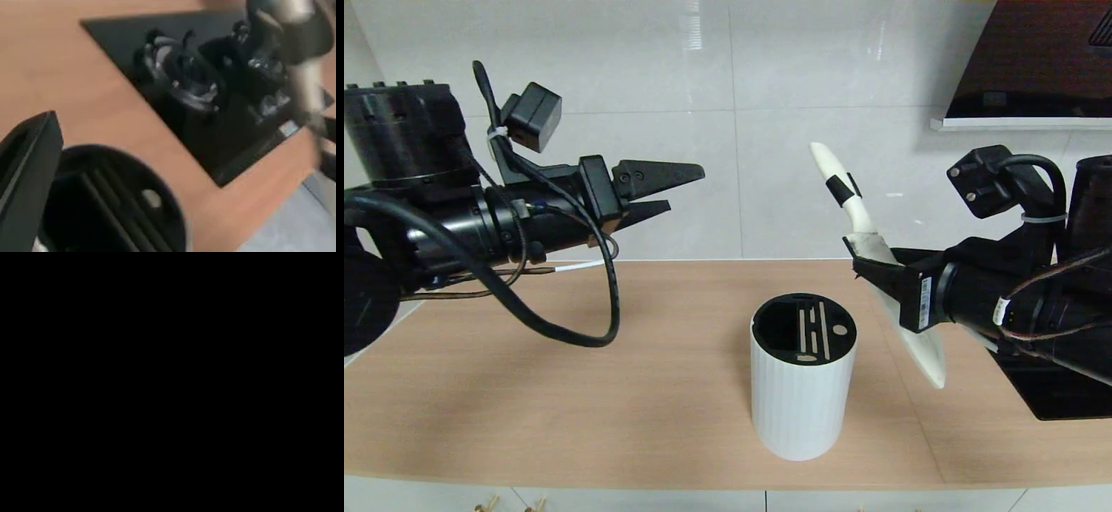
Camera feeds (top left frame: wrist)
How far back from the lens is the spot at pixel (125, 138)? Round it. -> Approximately 71 cm
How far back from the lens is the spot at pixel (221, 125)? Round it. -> Approximately 85 cm
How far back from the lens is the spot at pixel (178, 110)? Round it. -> Approximately 82 cm
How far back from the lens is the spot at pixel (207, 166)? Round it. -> Approximately 77 cm
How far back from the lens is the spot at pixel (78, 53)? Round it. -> Approximately 79 cm
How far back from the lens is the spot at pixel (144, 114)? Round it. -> Approximately 79 cm
